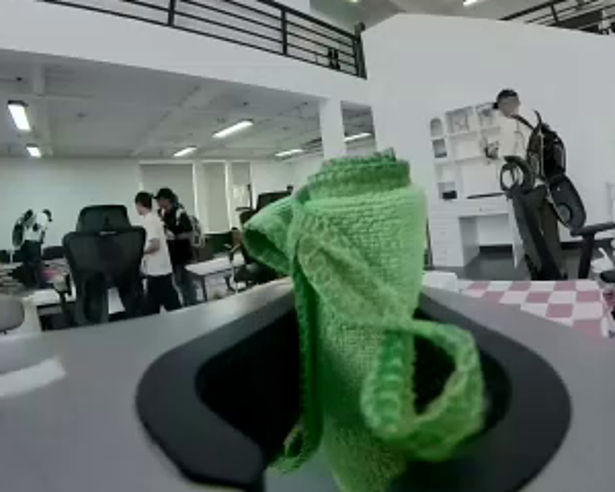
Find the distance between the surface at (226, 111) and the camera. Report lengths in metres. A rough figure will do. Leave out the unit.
4.6

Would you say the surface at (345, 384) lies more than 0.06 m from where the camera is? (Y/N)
Y

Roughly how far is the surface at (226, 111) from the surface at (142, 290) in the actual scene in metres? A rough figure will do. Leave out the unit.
3.4

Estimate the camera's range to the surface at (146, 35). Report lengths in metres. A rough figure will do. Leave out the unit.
2.3

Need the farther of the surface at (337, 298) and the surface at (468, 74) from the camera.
surface at (468, 74)

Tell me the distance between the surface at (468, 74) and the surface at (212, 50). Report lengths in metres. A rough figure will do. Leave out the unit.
3.1

